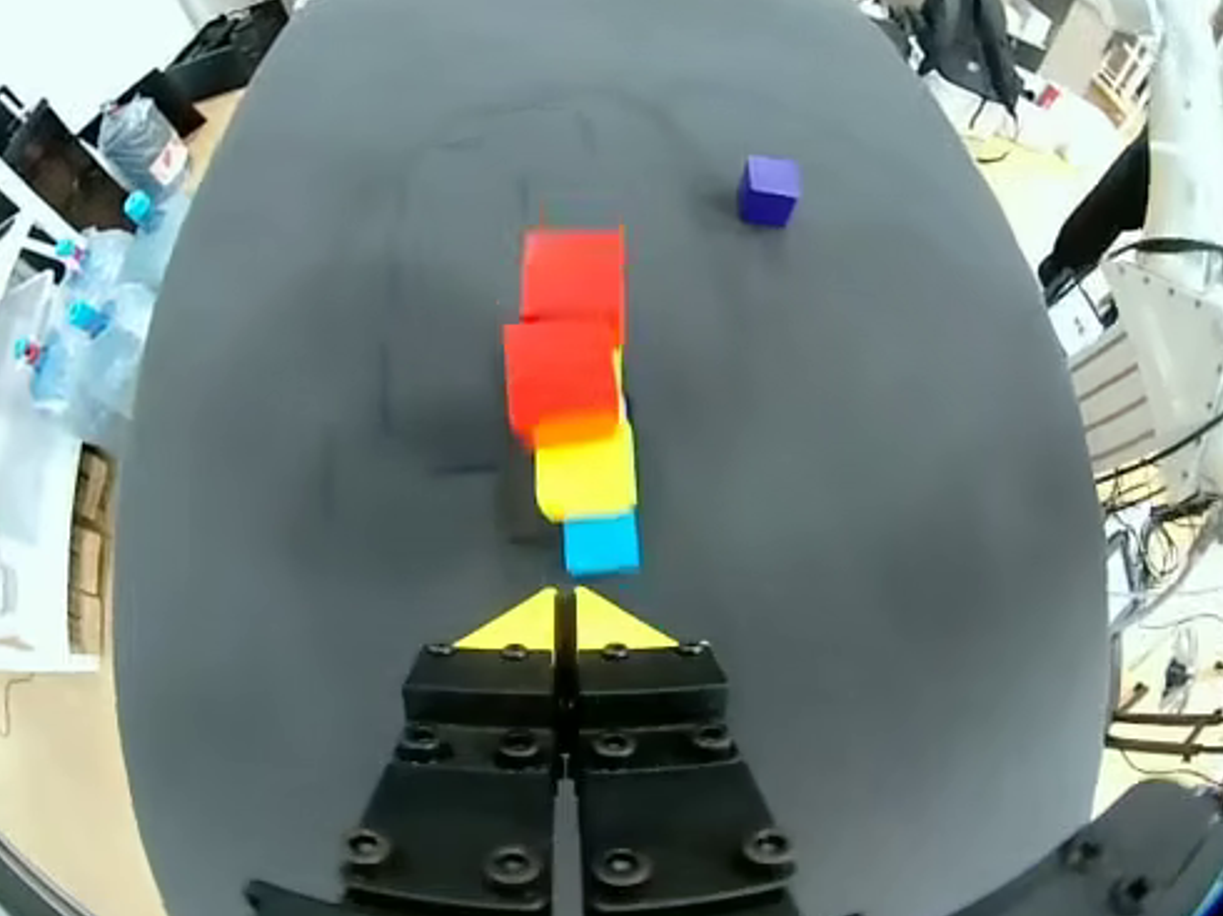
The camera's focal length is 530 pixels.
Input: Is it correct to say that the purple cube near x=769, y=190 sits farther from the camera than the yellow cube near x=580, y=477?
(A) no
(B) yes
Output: B
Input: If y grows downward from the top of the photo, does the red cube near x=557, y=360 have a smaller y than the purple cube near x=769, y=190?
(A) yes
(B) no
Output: B
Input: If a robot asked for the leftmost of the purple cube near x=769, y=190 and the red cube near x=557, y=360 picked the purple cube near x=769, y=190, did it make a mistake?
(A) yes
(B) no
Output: A
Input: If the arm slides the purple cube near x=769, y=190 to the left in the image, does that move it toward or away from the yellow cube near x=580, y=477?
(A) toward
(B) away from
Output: A
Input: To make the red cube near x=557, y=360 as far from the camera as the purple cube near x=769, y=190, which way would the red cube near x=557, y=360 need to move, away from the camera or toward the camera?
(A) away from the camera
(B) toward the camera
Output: A
